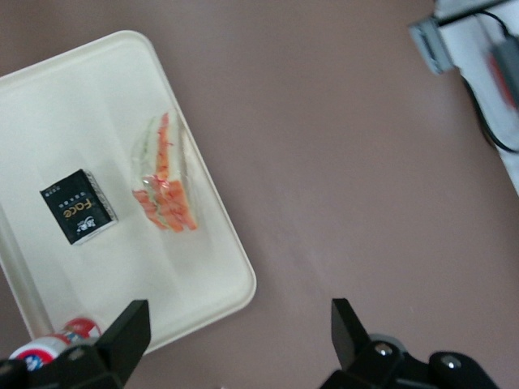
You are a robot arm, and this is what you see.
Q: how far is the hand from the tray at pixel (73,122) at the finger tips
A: around 35.8 cm
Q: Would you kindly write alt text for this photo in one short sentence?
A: A robot gripper hovers over a white tray holding a small black box and a plastic-wrapped item on a brownish table.
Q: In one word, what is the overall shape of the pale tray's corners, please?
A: Rounded
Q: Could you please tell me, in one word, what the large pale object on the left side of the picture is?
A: Tray
